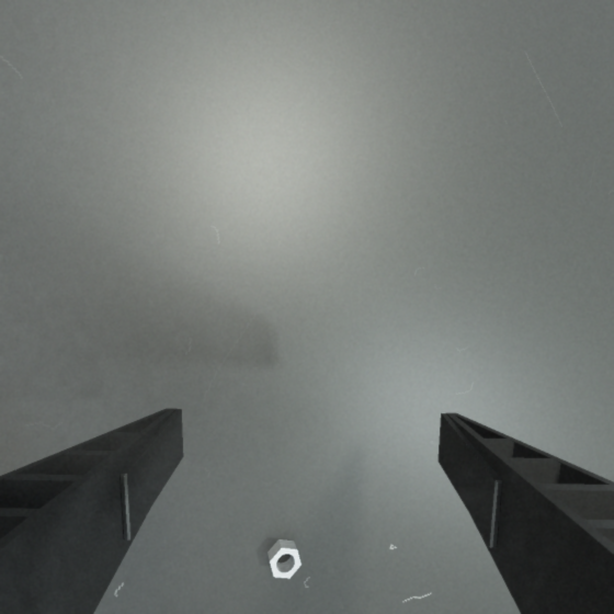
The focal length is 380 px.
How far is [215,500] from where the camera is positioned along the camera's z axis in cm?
16.8

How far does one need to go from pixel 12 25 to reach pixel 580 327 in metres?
0.307

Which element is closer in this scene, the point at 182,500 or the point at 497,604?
the point at 182,500

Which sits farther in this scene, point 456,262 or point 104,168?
point 456,262

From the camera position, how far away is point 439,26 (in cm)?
19.3

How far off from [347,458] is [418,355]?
62mm

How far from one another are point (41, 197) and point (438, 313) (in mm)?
184

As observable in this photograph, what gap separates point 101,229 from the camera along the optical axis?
0.154 meters

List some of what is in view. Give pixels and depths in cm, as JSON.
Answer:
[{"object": "nut", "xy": [286, 566], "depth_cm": 17.4}]

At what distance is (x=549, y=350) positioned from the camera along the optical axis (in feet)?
0.709

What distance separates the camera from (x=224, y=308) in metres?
0.168

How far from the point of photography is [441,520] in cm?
19.9

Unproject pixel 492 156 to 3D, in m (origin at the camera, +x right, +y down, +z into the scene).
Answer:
(0.100, -0.081, 0.203)

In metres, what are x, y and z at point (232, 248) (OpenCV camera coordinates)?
(-0.033, -0.026, 0.168)

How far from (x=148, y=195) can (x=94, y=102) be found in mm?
41

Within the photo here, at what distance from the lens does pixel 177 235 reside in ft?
0.531

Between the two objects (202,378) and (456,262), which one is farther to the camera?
(456,262)

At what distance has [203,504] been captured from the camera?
0.547 ft
